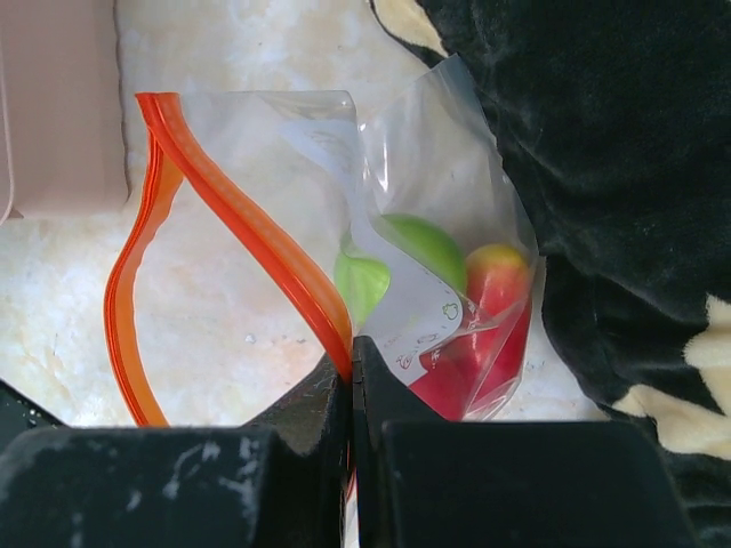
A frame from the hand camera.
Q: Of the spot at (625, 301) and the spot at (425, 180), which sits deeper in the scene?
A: The spot at (425, 180).
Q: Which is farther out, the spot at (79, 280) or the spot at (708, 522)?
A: The spot at (79, 280).
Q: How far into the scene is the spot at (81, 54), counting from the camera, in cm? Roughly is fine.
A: 30 centimetres.
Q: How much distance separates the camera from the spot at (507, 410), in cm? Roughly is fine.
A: 35 centimetres.
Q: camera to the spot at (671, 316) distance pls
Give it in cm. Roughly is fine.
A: 21 centimetres.
